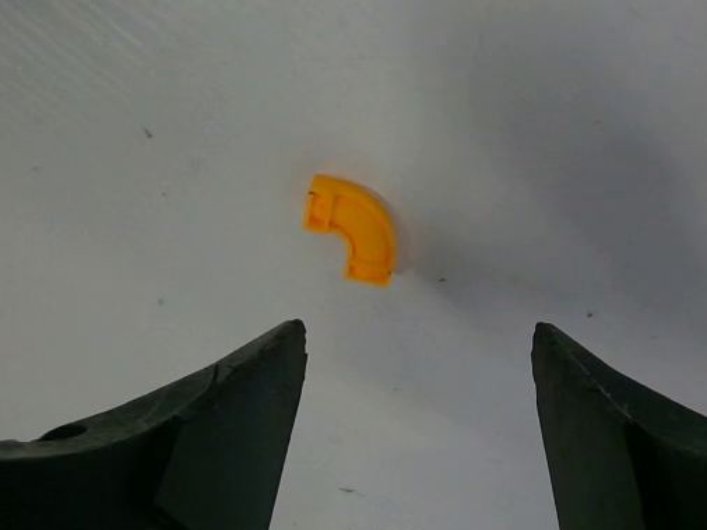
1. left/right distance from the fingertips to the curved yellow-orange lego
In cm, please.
2.2 to the left
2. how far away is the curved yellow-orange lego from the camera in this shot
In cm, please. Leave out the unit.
18.0
